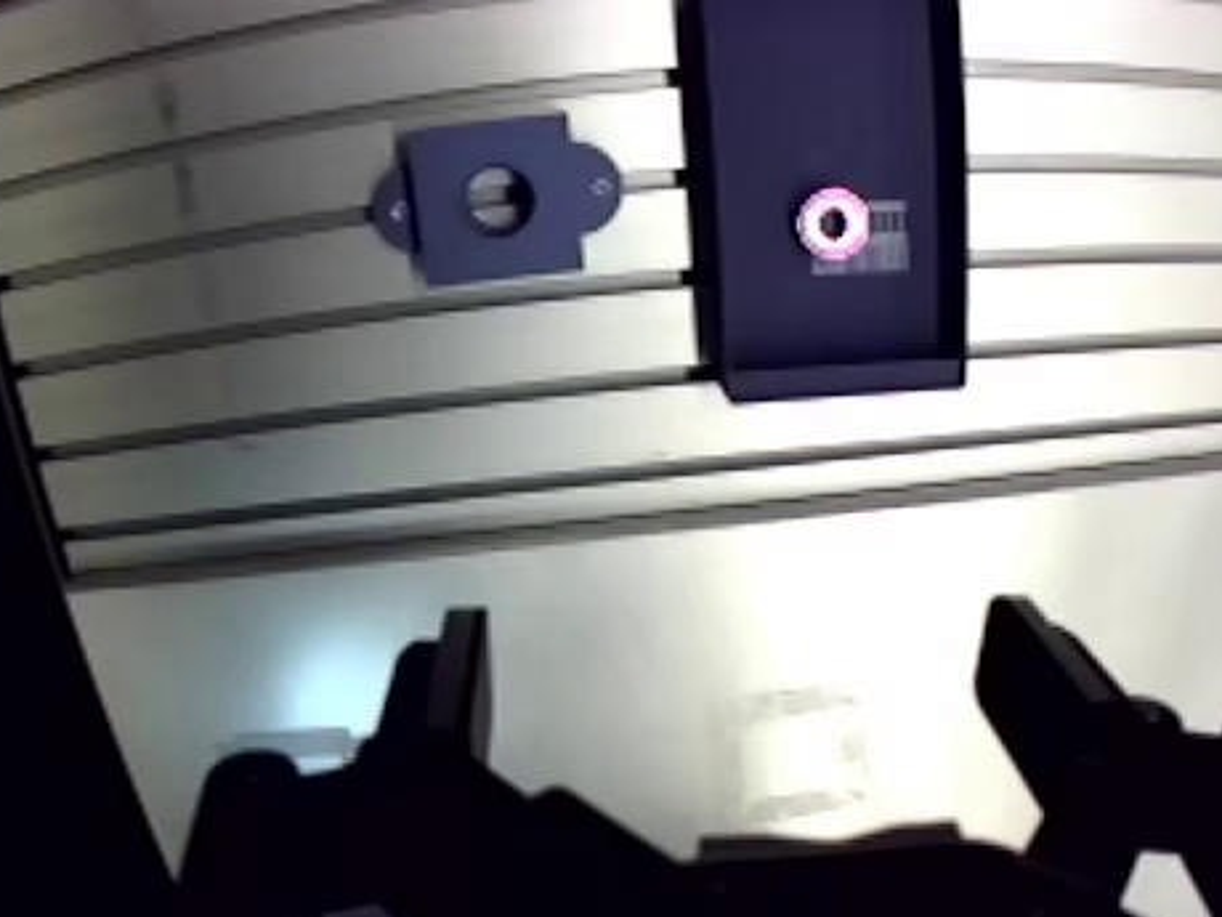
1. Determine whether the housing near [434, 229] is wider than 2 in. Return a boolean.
True
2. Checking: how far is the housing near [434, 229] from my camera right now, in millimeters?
Approximately 458 mm
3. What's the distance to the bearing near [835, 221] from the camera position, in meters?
Approximately 0.475 m
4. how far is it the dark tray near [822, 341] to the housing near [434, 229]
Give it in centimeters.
Approximately 20.0 cm
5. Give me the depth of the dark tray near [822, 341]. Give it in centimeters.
Approximately 49.9 cm
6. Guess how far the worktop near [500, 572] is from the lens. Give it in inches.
Approximately 21.3 in
